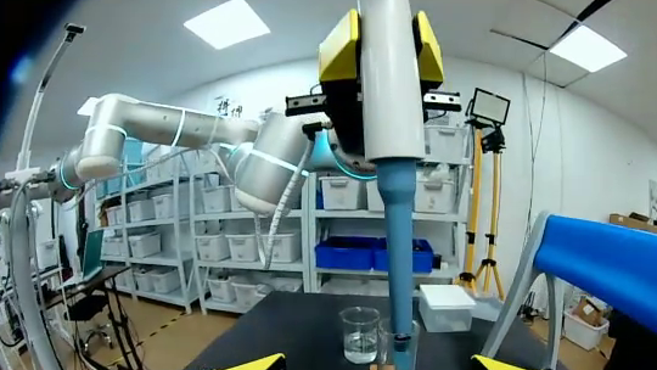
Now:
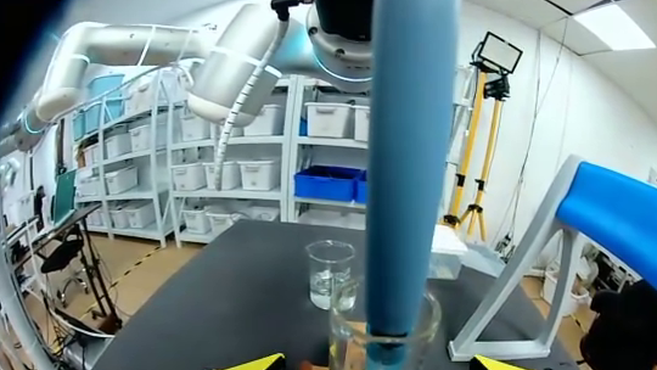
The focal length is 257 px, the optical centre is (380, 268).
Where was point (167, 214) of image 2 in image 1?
[191, 282]
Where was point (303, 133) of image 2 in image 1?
[319, 206]
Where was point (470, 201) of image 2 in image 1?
[482, 256]
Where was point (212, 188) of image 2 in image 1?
[235, 259]
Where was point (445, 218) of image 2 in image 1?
[461, 276]
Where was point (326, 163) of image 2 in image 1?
[343, 234]
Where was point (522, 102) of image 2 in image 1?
[519, 148]
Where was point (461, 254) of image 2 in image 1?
[471, 308]
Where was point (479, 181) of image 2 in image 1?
[490, 236]
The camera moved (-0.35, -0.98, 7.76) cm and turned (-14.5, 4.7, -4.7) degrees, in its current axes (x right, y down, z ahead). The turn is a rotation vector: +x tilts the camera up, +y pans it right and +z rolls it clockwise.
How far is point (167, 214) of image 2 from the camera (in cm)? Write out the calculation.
Match in image 1: (191, 282)
Lens distortion: too large to triangulate
Depth ~ 184.6 cm
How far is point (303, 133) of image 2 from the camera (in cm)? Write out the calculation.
Match in image 1: (319, 206)
Lens distortion: too large to triangulate
Depth ~ 155.8 cm
